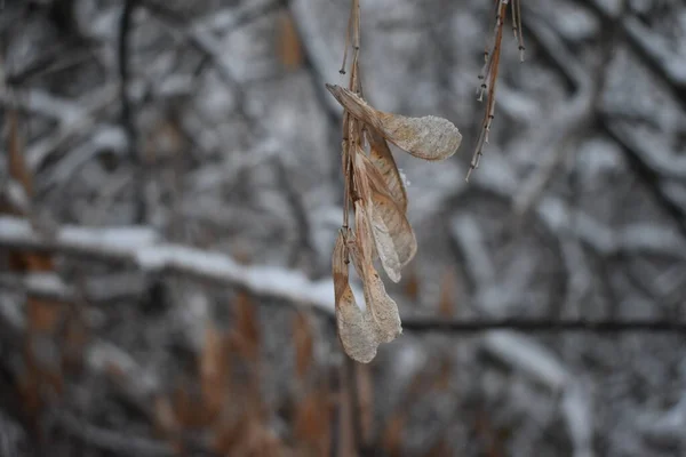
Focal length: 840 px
### What is the maximum extent of the dried seed pod @ 375,285 in cm? Leave out the unit.
3.3

### What would a ruler say the maple seed @ 404,127 is, lengthwise in cm? Leave out the unit.
3.3

